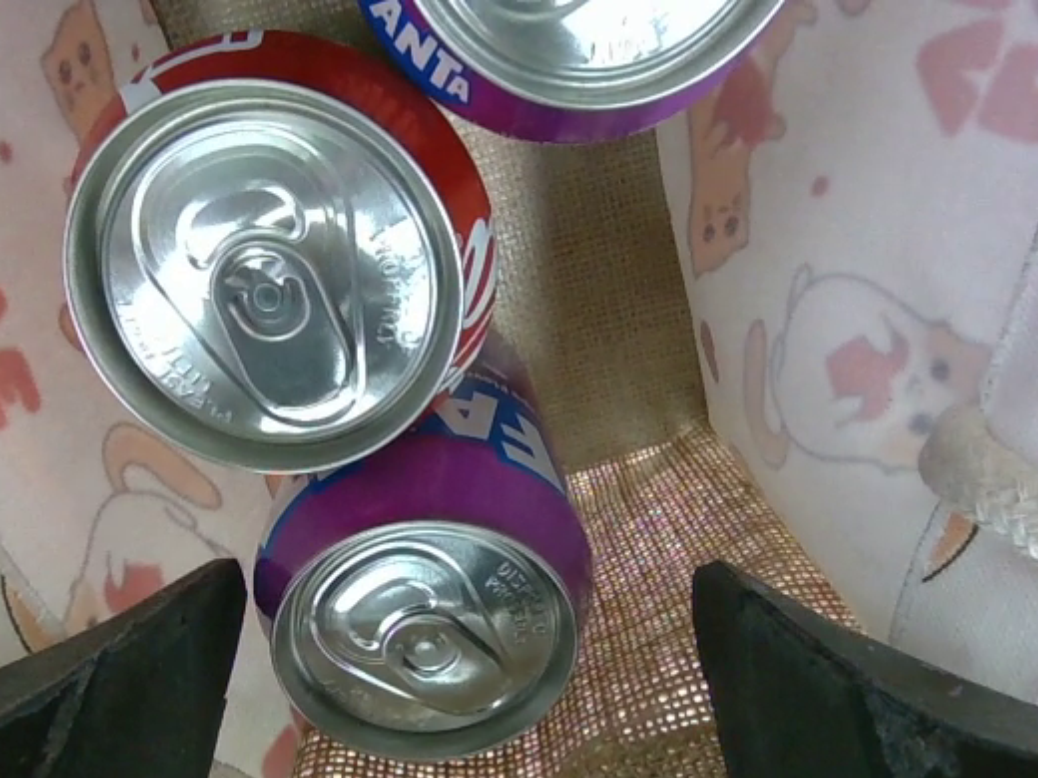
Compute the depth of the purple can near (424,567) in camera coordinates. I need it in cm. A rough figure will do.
Roughly 13 centimetres
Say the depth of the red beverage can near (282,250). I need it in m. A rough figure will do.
Roughly 0.10 metres
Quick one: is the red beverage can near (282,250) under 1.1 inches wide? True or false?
False
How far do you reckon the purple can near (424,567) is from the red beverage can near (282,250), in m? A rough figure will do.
Roughly 0.05 metres
